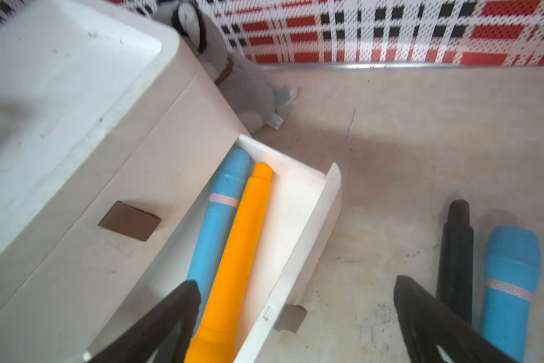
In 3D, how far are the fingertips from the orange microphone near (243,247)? Approx. 14.6 cm.
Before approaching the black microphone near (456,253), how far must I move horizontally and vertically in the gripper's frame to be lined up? Right: 19.6 cm, down: 9.8 cm.
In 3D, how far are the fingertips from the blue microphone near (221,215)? Approx. 17.5 cm.
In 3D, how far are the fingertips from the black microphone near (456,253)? Approx. 25.3 cm.
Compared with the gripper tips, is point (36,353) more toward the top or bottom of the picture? Bottom.
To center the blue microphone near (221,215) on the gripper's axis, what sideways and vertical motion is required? Left: 8.9 cm, down: 5.7 cm.
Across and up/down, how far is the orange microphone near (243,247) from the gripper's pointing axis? Left: 5.8 cm, down: 7.6 cm.
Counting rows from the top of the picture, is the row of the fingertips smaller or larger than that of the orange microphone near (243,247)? Larger.
